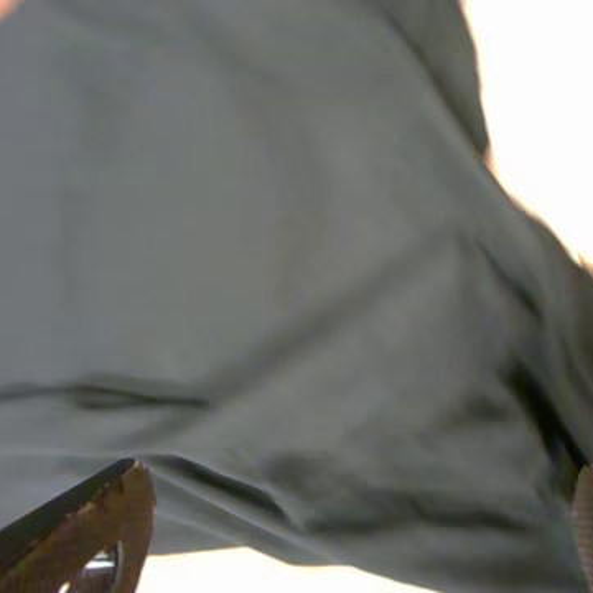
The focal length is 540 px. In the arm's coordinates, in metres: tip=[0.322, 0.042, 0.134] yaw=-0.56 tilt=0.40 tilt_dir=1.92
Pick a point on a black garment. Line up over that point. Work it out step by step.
Black garment: pixel (200, 269)
Where the gripper would land: (470, 319)
Gap right in the picture ≈ -0.135 m
Gap up in the picture ≈ 0.014 m
Picture right, in the arm's axes = (cos(yaw), sin(yaw)) = (cos(-0.56), sin(-0.56)) = (0.847, -0.531)
Picture up, in the arm's axes = (-sin(yaw), cos(yaw)) = (0.531, 0.847)
Move = gap right × picture right + gap up × picture up = -0.135 × (0.847, -0.531) + 0.014 × (0.531, 0.847) = (-0.107, 0.084) m
Target = tip + move = (0.322, 0.042) + (-0.107, 0.084) = (0.215, 0.126) m
Length of the move = √((-0.107)² + 0.084²) = 0.136 m
Lined up before the move (within 0.02 m)? 0.136 ≥ 0.02, so no
